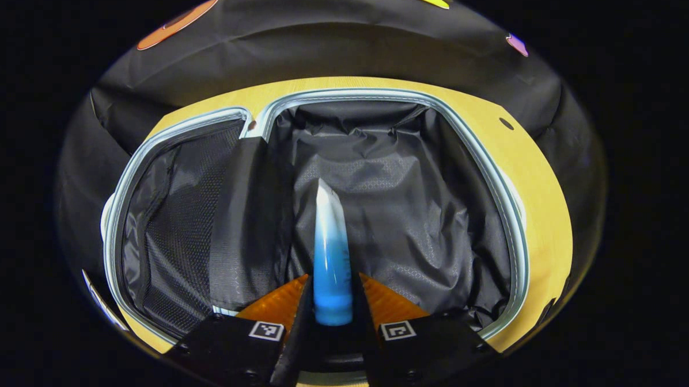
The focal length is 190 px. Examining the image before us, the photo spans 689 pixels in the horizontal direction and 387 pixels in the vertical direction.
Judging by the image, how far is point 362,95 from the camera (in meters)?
0.19

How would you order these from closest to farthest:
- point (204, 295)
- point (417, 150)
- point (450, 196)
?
point (204, 295) < point (450, 196) < point (417, 150)

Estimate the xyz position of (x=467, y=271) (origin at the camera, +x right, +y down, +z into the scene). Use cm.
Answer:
(12.6, 8.7, 13.9)

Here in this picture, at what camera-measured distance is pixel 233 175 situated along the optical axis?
0.401ft

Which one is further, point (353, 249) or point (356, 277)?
point (353, 249)

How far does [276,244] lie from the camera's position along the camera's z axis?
0.13 m

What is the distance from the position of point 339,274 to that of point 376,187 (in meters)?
0.11

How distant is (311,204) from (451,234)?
0.15 m

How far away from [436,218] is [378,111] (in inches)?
6.36

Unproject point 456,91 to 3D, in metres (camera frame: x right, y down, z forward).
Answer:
(0.319, -0.330, 0.366)

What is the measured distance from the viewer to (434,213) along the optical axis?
0.18m

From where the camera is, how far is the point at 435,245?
16.2 centimetres

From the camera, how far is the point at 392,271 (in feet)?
0.49

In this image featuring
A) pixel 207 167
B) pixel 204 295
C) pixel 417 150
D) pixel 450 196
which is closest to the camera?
pixel 204 295

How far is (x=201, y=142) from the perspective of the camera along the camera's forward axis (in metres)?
0.17

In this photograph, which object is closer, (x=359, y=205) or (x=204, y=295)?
(x=204, y=295)

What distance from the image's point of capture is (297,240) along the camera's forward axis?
0.16m

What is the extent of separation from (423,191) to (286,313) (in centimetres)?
18.1

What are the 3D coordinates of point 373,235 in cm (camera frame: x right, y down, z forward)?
(2.8, 4.5, 16.7)

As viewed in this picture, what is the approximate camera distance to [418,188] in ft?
0.63

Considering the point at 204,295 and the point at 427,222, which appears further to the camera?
the point at 427,222

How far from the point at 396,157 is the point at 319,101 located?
0.12 metres

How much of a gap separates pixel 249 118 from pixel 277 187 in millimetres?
93
